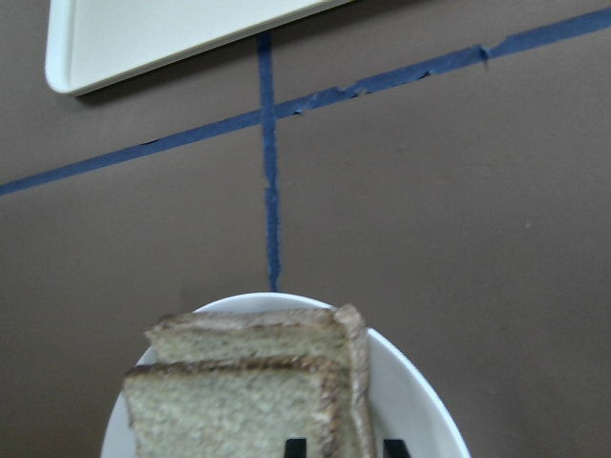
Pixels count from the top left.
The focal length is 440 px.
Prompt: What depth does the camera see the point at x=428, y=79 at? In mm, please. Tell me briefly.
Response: The point at x=428, y=79 appears at a camera distance of 240 mm.

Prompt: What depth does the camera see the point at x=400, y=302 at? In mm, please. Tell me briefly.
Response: The point at x=400, y=302 appears at a camera distance of 225 mm.

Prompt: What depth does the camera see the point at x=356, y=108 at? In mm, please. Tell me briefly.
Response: The point at x=356, y=108 appears at a camera distance of 254 mm.

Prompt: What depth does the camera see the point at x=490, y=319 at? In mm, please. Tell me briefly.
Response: The point at x=490, y=319 appears at a camera distance of 207 mm.

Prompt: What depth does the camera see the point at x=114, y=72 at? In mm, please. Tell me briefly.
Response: The point at x=114, y=72 appears at a camera distance of 325 mm.

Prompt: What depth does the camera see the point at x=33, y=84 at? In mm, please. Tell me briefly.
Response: The point at x=33, y=84 appears at a camera distance of 385 mm.

